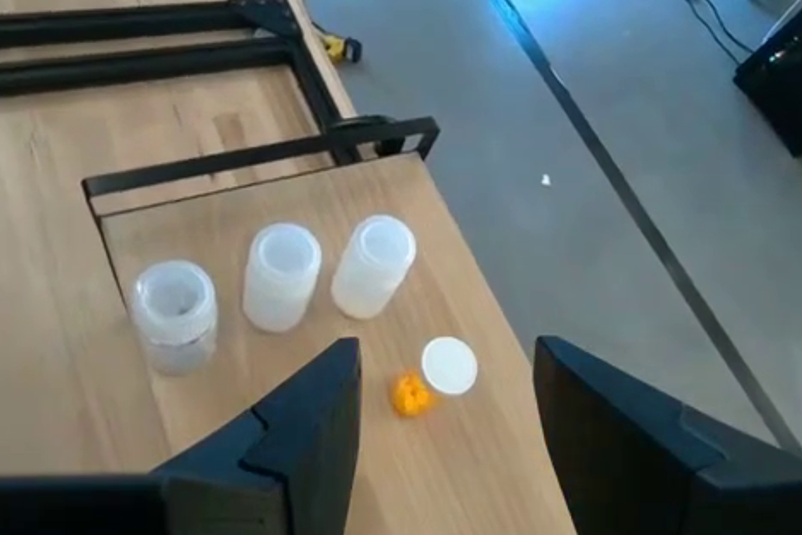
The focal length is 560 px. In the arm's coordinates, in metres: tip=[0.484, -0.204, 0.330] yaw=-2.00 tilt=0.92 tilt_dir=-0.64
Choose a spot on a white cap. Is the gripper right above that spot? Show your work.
White cap: pixel (448, 359)
Going straight down, the gripper lands at: (289, 522)
Offset right in the picture ≈ 0.043 m
Offset up in the picture ≈ 0.048 m
Picture right, in the arm's axes = (cos(yaw), sin(yaw)) = (cos(-2.00), sin(-2.00)) = (-0.416, -0.909)
Picture up, in the arm's axes = (-sin(yaw), cos(yaw)) = (0.909, -0.416)
Move = offset right × picture right + offset up × picture up = 0.043 × (-0.416, -0.909) + 0.048 × (0.909, -0.416) = (0.026, -0.059) m
Target = tip + move = (0.484, -0.204) + (0.026, -0.059) = (0.510, -0.263) m
Distance to move = √(0.026² + (-0.059)²) = 0.064 m
Lined up (within 0.02 m)? 0.064 ≥ 0.02, so no
